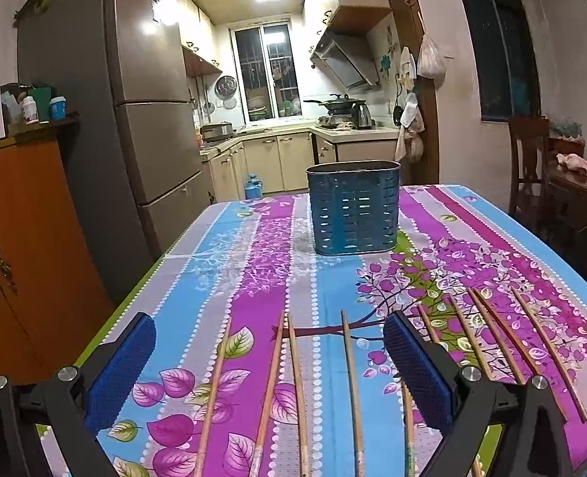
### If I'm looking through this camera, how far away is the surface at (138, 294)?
0.43 m.

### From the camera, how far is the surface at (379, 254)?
0.47 m.

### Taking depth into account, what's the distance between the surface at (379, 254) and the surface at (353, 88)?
2.81 m.

